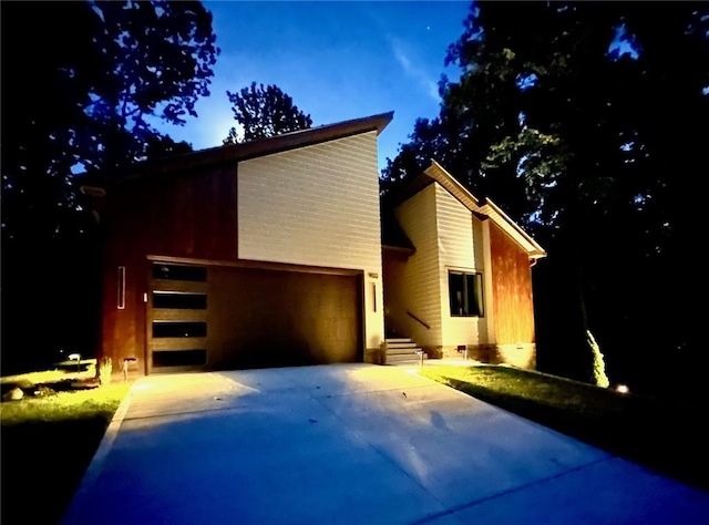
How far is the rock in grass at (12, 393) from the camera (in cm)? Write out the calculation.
Edges: (3, 394), (24, 394)
True span ~ 31.6 cm
Span in pixels = 24 - 3 = 21 px
Focal length ~ 390 px
Depth = focal length * true span / span in pixels = 390 * 31.6 / 21 = 586.9 cm
